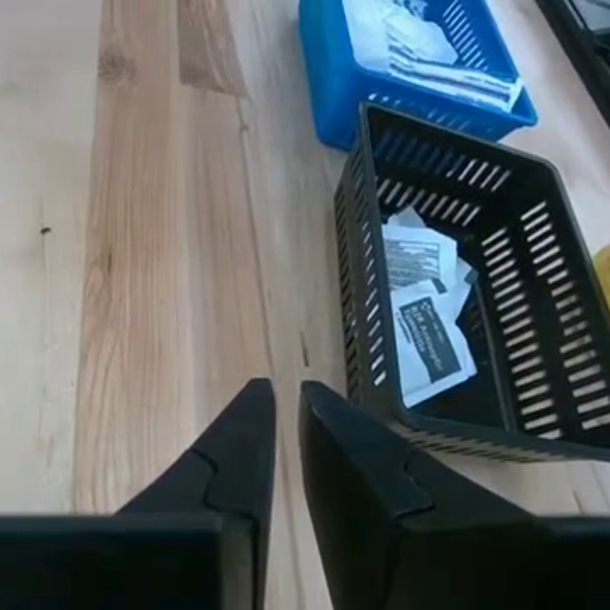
| the black tray @ (x=488, y=322) lateral displacement | right: 4.5 inches |
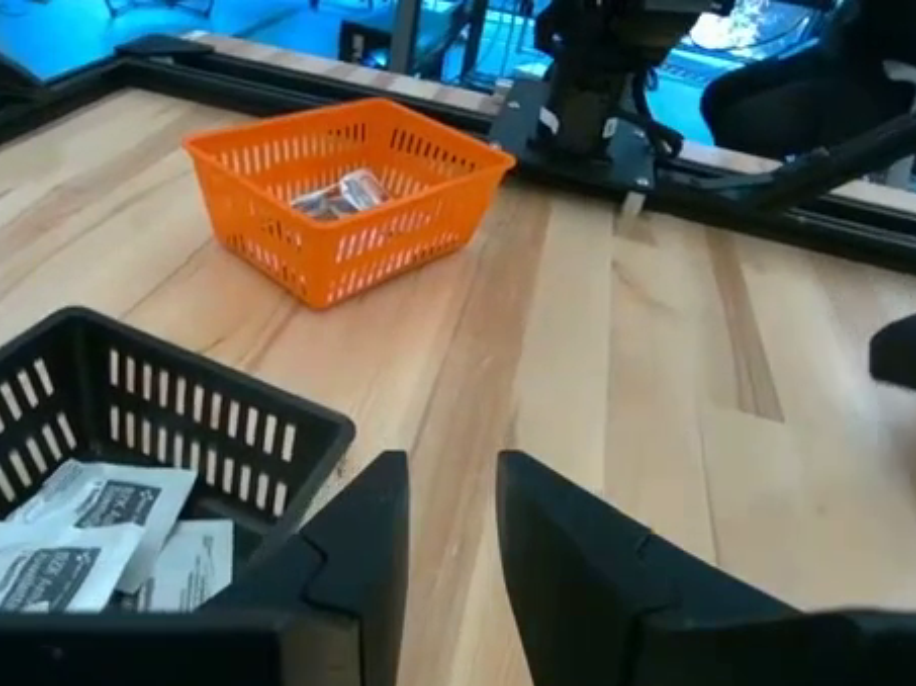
| the black tray @ (x=182, y=413) lateral displacement | left: 3.3 inches |
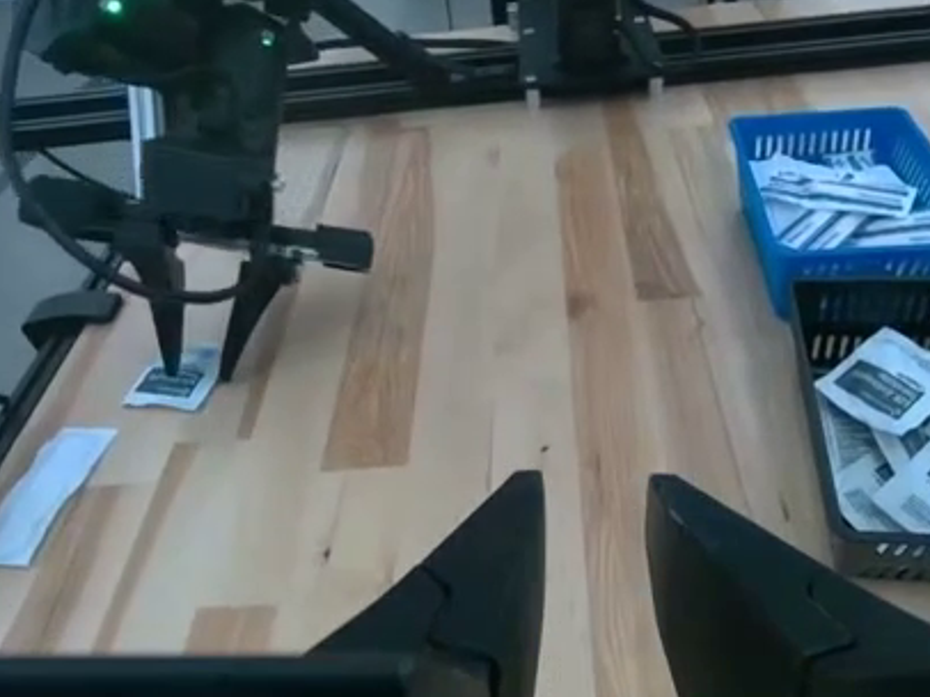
| the packet @ (x=172, y=386) lateral displacement | left: 8.7 inches |
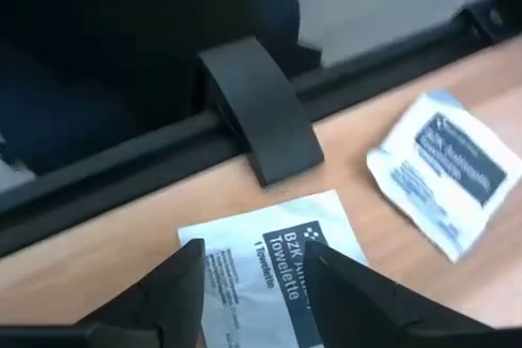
| the black frame rail @ (x=94, y=172) lateral displacement | left: 2.1 inches |
